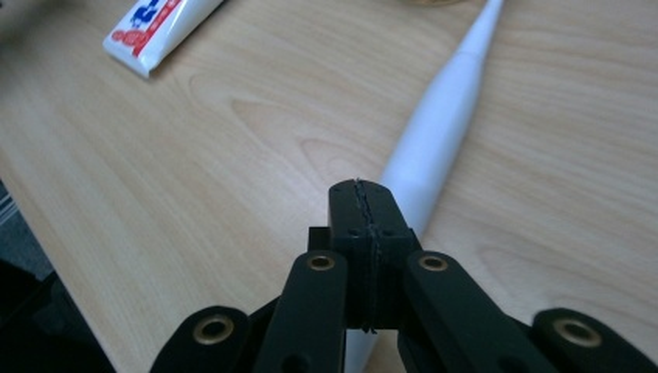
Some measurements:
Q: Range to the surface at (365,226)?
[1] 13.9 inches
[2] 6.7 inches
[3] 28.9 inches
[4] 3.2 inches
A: [4] 3.2 inches
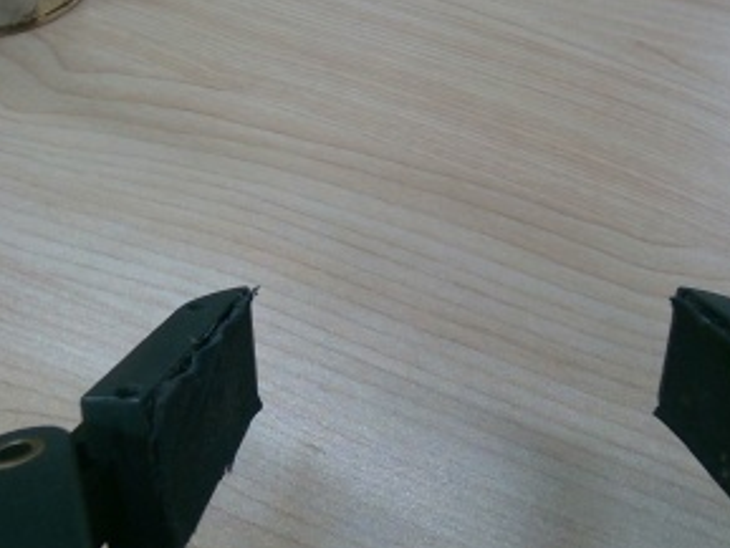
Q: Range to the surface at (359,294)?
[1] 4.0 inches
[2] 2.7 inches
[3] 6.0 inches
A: [3] 6.0 inches
